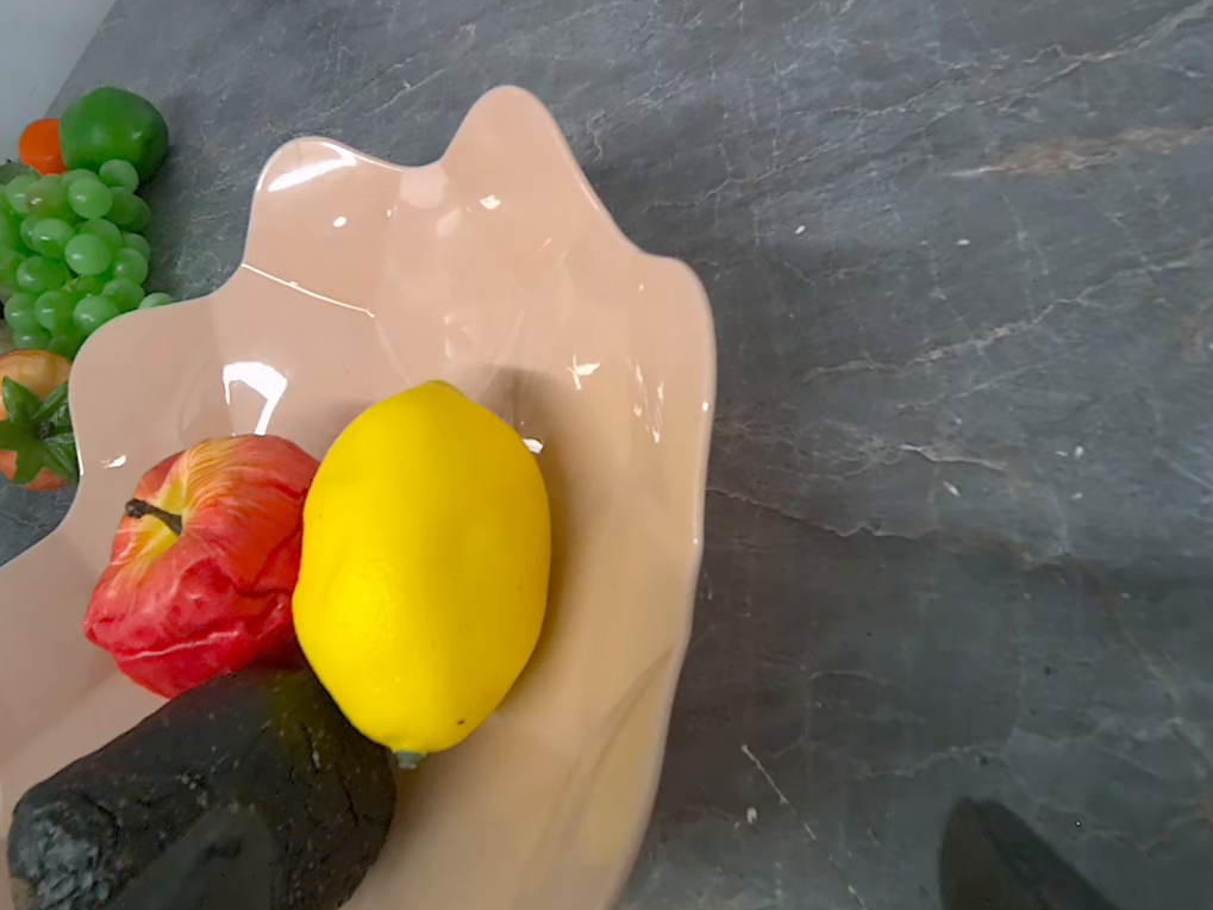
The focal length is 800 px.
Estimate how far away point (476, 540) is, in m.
0.19
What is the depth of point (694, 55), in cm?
29.8
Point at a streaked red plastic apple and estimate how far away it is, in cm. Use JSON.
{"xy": [195, 588], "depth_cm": 19.4}
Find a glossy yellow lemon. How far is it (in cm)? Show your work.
Position in the image: (426, 509)
Edges: (302, 554), (547, 582)
Apparent span = √((547 - 302)² + (582 - 554)²) = 247 px
Real span ≈ 5.8 cm
Distance from the camera = focal length × real span / apparent span = 800 × 5.8 / 247 = 18.8 cm
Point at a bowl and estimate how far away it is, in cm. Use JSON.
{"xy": [466, 270], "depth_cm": 25.5}
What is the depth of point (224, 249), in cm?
40.1
